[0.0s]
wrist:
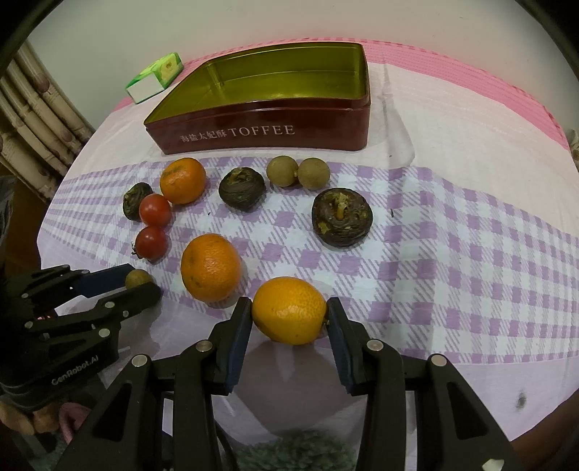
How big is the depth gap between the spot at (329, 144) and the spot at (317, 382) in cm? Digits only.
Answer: 6
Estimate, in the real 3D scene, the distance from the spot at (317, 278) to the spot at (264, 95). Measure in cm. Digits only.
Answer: 24
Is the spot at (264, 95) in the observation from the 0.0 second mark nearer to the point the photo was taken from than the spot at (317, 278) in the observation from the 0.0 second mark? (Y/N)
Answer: N
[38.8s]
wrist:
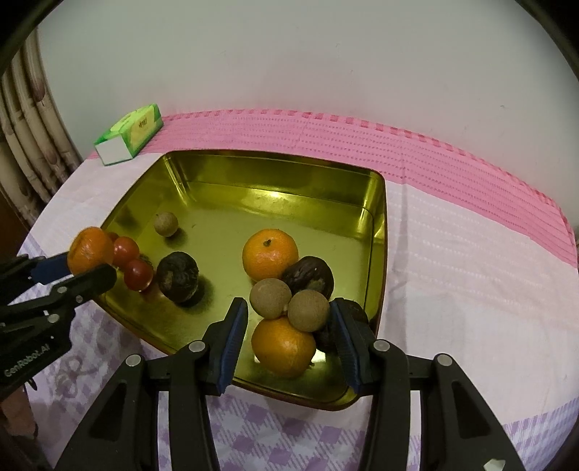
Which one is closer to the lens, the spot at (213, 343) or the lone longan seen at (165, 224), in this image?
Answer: spot at (213, 343)
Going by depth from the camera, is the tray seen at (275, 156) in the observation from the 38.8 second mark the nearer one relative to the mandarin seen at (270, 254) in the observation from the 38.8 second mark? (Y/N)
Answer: N
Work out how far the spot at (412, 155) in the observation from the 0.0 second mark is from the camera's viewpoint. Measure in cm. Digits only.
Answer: 15
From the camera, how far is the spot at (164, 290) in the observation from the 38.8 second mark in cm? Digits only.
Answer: 15
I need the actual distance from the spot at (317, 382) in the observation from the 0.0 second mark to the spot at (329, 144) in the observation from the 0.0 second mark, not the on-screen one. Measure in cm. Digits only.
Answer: 18
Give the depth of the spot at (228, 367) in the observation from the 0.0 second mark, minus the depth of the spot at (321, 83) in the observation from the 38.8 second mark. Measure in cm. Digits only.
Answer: -22
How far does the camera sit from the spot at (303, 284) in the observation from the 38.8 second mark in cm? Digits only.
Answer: 14
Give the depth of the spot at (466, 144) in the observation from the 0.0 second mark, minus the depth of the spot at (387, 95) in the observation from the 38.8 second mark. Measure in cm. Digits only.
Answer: -12
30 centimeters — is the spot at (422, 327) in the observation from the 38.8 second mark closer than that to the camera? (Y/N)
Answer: Y
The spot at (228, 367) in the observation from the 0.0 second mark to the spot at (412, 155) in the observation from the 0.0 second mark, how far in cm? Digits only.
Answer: 19
